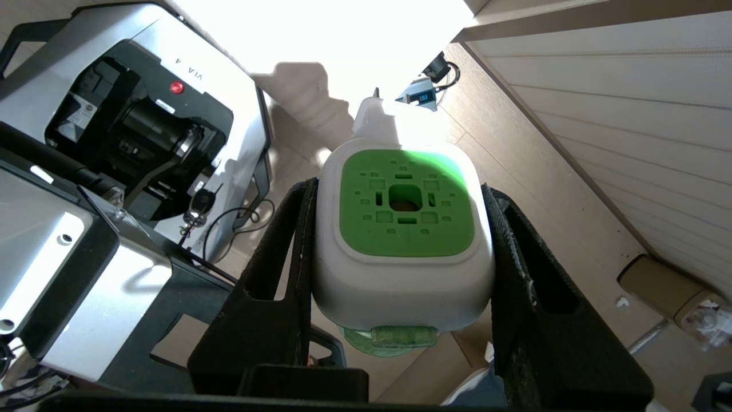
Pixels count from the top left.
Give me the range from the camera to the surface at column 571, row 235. About 143.5 centimetres from the camera.
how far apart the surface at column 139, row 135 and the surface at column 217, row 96 Straight line: 20.3 centimetres.
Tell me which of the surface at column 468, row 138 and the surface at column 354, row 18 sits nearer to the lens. Closer: the surface at column 354, row 18
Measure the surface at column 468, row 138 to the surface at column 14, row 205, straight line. It's about 115.5 centimetres.
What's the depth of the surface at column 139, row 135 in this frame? About 84.3 centimetres from the camera.
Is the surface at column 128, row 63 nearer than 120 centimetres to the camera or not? Yep.
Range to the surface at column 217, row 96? 84.2 centimetres from the camera.
